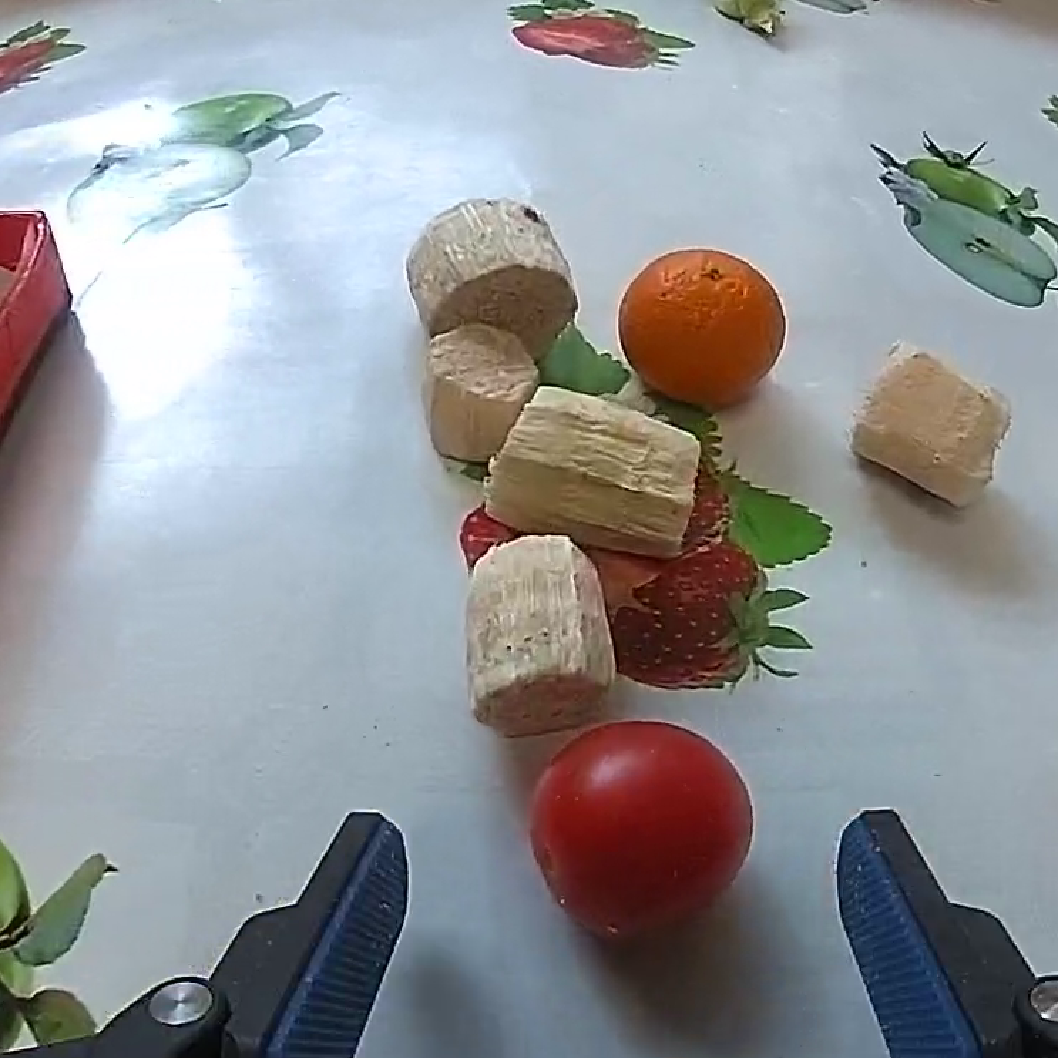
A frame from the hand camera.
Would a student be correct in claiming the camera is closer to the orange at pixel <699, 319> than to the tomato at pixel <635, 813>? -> No
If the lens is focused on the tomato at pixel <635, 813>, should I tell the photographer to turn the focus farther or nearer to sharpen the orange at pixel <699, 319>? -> Farther
